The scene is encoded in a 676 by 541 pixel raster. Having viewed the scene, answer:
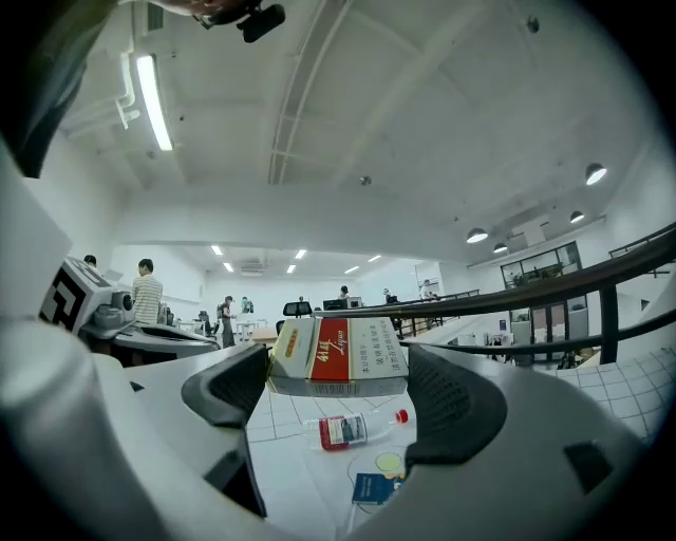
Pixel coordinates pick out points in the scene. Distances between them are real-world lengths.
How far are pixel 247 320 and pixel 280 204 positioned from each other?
11.547 ft

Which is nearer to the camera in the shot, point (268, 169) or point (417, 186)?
point (268, 169)

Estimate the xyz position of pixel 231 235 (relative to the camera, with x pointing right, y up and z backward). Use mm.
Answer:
(-1697, 542, -2355)

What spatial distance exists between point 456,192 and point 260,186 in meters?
4.534

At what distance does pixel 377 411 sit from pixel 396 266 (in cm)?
581.1

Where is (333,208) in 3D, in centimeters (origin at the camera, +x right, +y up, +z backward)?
(-2.6, 124.4, -323.8)

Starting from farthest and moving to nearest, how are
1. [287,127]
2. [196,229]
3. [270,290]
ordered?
[270,290], [196,229], [287,127]

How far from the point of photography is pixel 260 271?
18.746 ft

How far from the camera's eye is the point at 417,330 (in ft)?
11.928

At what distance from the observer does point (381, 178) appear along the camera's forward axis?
10.094 ft

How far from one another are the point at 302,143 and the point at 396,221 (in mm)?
2844

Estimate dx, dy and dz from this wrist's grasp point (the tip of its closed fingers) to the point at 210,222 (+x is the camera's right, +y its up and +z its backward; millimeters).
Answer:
(-2065, 814, -2127)

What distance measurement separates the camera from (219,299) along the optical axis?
16.913ft

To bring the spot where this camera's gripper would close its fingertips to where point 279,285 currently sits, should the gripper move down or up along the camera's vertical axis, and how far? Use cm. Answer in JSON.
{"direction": "down", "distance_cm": 64.4}

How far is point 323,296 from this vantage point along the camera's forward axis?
6.469 m

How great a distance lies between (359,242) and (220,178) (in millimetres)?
3090

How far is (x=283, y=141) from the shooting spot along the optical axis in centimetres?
202.9

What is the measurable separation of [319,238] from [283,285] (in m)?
3.659

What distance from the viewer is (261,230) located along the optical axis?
257.9 cm

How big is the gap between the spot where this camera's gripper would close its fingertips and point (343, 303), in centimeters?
356.4

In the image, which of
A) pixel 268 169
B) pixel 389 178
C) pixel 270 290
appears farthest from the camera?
pixel 270 290

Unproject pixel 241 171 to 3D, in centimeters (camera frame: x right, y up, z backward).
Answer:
(-171.0, 176.8, -243.4)

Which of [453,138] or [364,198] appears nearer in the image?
[453,138]

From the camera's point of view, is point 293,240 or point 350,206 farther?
point 350,206

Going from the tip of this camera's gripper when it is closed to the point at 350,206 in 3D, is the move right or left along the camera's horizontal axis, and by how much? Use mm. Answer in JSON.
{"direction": "right", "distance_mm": 354}

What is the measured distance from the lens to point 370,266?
19.526 ft

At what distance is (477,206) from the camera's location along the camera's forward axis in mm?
3550
